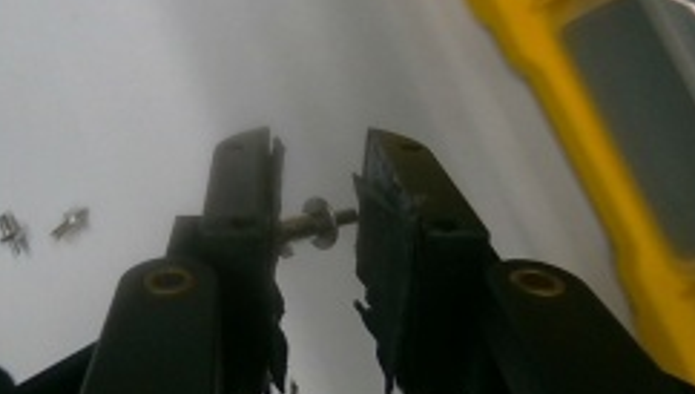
What depth does the camera see the organizer located at [567, 99] at?
A. 554 millimeters B. 253 millimeters
B
In this picture, how far from the camera is point [288, 271]?
A. 120 millimeters B. 1115 millimeters C. 252 millimeters D. 530 millimeters
C
Distance from point [219, 73] to the organizer located at [567, 99]?
A. 283 millimeters B. 137 millimeters
B
Estimate the distance between the camera and the screws located at [10, 231].
A. 387 millimeters B. 231 millimeters C. 82 millimeters D. 138 millimeters
B
